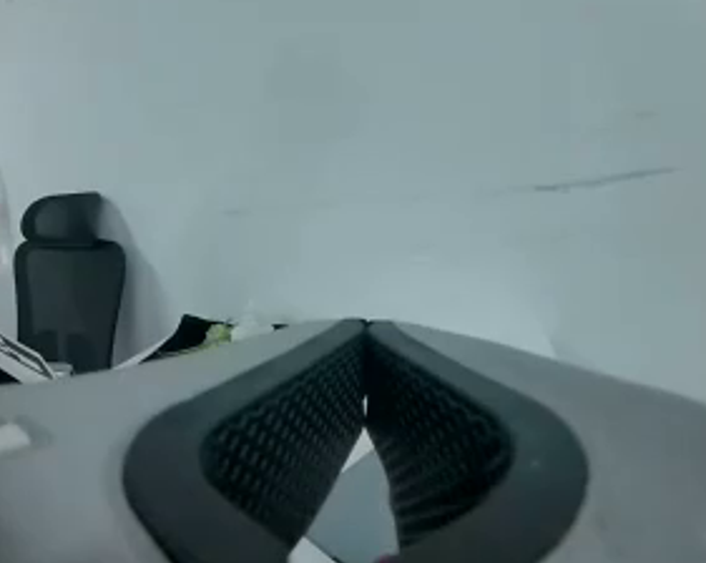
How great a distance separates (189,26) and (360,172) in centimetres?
63.8

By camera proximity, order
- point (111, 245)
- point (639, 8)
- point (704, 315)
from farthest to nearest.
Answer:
point (111, 245) > point (704, 315) > point (639, 8)

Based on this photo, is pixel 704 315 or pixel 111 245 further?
pixel 111 245

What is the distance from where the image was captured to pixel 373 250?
2.765 feet

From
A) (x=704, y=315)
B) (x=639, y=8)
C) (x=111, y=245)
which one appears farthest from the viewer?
(x=111, y=245)

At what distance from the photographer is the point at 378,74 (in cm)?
70.8

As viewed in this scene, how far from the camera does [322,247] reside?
883 mm

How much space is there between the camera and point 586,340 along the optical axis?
75.7 cm

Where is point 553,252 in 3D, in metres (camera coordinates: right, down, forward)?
(0.399, -0.038, 0.717)

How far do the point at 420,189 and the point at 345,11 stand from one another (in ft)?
1.42

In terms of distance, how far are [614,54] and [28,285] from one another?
187.4 centimetres

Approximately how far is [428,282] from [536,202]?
28.0 centimetres

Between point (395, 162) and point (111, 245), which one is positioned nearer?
point (395, 162)

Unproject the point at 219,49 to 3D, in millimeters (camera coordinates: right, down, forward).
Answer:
(-355, -566, 813)

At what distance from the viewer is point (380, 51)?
2.258ft

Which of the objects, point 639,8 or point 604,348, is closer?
point 639,8

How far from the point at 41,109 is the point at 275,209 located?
3.798 ft

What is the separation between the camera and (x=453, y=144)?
2.322 ft

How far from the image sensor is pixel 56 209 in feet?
3.62

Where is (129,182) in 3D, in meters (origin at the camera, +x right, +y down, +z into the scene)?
(-0.687, -0.260, 1.052)

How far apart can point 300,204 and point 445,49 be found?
0.48 meters

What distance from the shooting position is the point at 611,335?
2.418ft

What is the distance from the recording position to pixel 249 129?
0.85 m
